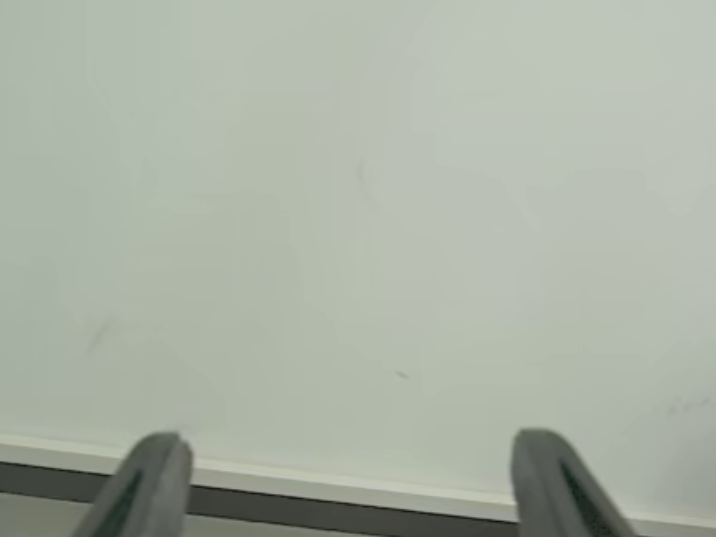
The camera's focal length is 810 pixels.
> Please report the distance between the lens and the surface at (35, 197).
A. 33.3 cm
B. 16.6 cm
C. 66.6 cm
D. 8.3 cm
C
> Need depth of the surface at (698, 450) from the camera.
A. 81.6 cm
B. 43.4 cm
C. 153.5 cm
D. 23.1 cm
A
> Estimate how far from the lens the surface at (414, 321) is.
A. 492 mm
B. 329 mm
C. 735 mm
C
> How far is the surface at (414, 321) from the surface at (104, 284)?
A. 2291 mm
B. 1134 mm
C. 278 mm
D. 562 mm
C
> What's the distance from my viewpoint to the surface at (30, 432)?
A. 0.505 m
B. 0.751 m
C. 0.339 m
B
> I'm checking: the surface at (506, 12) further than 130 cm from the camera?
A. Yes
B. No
B
